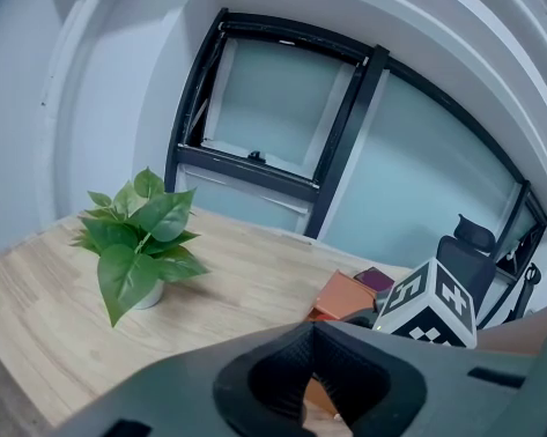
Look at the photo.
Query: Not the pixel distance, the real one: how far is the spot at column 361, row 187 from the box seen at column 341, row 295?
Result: around 82 centimetres
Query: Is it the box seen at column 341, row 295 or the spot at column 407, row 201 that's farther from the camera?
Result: the spot at column 407, row 201
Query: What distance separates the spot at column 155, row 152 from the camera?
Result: around 85 centimetres
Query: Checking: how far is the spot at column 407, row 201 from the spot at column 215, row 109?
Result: around 135 centimetres
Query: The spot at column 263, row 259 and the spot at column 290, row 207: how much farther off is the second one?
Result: around 54 centimetres
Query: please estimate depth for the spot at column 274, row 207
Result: around 105 centimetres
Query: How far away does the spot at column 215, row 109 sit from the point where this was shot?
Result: around 105 centimetres
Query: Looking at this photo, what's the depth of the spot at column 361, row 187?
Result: around 94 centimetres
